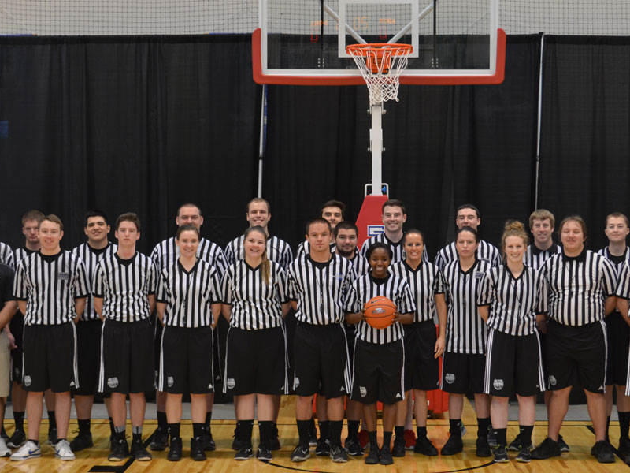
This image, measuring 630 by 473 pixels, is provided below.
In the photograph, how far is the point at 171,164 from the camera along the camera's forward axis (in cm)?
771

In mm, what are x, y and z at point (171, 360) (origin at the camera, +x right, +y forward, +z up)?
(-878, 5271, -759)

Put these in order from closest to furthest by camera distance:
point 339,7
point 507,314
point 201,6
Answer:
1. point 507,314
2. point 339,7
3. point 201,6

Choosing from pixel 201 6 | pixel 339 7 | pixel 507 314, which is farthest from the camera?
pixel 201 6

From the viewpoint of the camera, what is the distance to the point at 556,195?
297 inches

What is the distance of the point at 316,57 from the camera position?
6.69 meters

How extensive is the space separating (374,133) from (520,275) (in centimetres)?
194

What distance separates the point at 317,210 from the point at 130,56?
2.16 m

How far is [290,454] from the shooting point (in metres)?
5.49

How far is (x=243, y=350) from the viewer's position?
522 centimetres

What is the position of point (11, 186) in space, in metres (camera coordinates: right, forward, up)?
(-2.71, 7.73, 0.45)

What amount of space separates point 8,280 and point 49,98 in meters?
2.75

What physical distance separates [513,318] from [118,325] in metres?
2.43

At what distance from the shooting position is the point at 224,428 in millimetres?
6454

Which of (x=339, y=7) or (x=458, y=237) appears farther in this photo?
(x=339, y=7)

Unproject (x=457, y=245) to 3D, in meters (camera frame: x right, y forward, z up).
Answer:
(0.90, 5.37, -0.06)

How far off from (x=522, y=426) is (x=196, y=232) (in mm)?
2366

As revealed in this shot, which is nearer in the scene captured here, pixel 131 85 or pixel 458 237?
pixel 458 237

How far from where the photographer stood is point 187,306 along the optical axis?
5.25 m

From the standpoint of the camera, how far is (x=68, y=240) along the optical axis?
25.3ft

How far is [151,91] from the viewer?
769cm

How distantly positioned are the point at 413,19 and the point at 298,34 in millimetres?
899

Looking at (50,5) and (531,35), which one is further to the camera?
(50,5)
